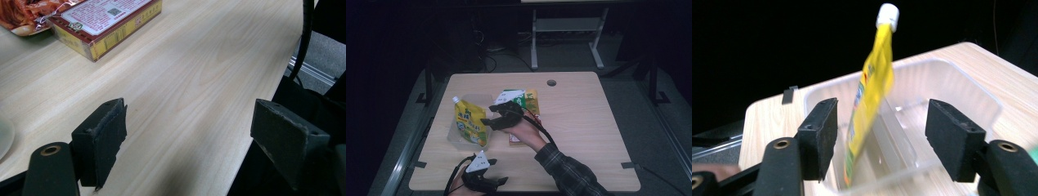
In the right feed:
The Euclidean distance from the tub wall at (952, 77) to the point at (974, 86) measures 3.8 centimetres.
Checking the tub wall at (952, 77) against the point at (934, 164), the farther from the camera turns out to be the tub wall at (952, 77).
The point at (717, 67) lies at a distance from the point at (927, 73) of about 90.1 centimetres.
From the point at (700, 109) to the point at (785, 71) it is 44.4 centimetres.
